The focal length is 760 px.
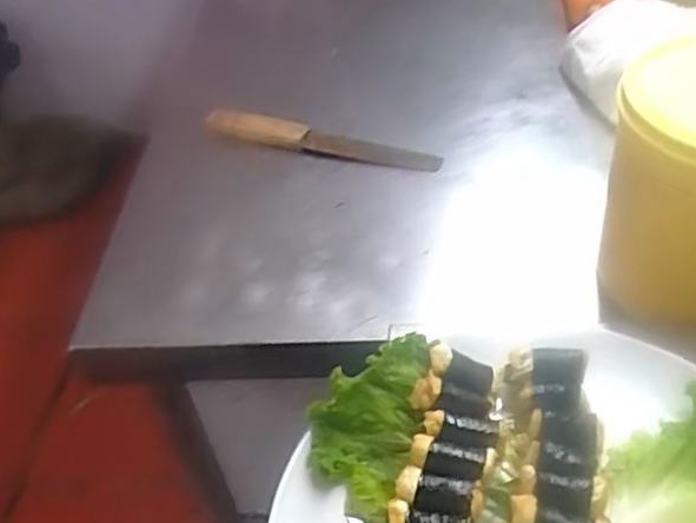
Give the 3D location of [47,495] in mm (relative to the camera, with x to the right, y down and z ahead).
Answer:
(-559, 438, 1441)

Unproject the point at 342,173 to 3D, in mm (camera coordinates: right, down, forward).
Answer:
(-5, -93, 818)

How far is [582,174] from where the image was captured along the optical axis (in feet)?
2.687

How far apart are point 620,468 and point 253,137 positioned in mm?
560

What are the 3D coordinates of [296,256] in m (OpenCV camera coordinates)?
(-0.049, -0.005, 0.738)

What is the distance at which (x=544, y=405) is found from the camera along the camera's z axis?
514mm

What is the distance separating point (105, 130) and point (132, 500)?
1.060 meters

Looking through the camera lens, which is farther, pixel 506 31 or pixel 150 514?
pixel 150 514

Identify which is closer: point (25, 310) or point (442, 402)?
point (442, 402)

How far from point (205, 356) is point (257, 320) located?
5.8cm

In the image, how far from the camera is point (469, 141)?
33.16 inches

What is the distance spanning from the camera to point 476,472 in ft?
1.565

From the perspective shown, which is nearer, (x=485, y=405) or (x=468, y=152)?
(x=485, y=405)

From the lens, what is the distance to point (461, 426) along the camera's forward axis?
50.3cm

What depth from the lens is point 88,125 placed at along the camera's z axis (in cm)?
214.4

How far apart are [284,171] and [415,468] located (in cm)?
43.4

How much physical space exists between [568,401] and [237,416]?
36.2 centimetres

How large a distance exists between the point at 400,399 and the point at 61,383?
1339mm

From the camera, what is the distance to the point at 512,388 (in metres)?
0.532

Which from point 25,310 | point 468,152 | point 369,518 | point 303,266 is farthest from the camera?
point 25,310

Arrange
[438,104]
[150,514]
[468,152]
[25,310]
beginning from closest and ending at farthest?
[468,152] → [438,104] → [150,514] → [25,310]

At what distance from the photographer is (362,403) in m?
0.507

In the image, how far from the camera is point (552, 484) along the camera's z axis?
0.466m
